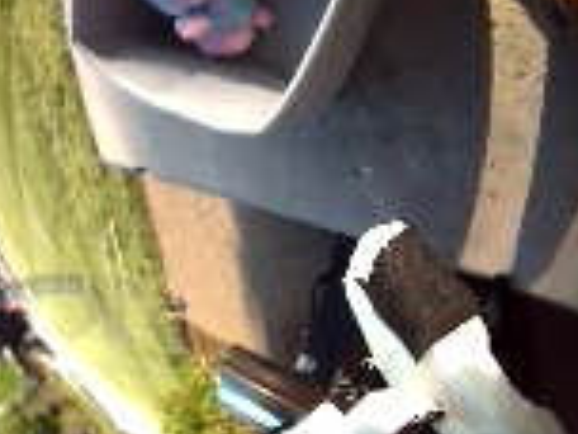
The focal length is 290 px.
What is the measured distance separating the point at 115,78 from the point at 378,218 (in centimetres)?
33.1

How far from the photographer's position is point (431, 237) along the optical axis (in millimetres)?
351

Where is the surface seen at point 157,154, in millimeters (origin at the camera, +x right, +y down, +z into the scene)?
(-230, -115, 474)

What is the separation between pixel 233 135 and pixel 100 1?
0.235 m

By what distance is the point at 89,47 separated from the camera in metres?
0.209

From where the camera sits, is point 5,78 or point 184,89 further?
point 5,78

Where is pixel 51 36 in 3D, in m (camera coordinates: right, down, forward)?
(-1.266, -1.057, 1.093)

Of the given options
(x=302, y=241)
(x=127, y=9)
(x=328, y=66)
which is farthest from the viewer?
(x=302, y=241)

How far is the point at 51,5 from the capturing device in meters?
0.970

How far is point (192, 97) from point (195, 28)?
0.071 metres

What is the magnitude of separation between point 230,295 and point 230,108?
1.482 meters

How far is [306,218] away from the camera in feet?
1.370

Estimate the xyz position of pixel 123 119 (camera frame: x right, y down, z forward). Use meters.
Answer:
(-0.298, -0.185, 0.461)

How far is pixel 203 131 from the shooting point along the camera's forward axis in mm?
407

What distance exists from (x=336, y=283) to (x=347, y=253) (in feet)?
0.260

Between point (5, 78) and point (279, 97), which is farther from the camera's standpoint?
point (5, 78)

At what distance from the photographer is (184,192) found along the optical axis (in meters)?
1.297

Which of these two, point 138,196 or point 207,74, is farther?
point 138,196

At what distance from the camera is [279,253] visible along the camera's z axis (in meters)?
1.238

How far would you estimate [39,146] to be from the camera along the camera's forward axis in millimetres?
1772

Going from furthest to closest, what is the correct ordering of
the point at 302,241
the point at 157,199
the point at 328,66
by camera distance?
the point at 157,199 > the point at 302,241 > the point at 328,66

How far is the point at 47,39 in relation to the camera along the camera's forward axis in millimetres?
1112

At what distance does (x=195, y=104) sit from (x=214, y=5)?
0.357 ft
